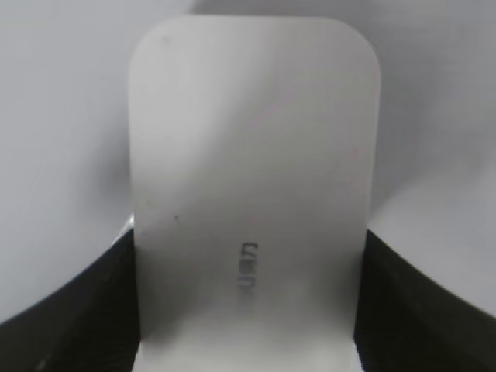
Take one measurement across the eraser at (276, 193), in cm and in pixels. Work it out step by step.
Physical size ≈ 6.0 cm
Opposite edges: (132, 193), (370, 193)
Size in pixels = 370 − 132 = 238 px
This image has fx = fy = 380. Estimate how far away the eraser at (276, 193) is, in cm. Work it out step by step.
Distance from the camera = focal length × physical size ÷ size in pixels = 380 × 6.0 ÷ 238 = 9.6 cm
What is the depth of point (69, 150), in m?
0.152
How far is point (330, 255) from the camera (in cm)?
9.9
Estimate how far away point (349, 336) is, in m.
0.103
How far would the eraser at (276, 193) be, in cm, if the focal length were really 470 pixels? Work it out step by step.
Distance from the camera = focal length × physical size ÷ size in pixels = 470 × 6.0 ÷ 238 = 11.8 cm
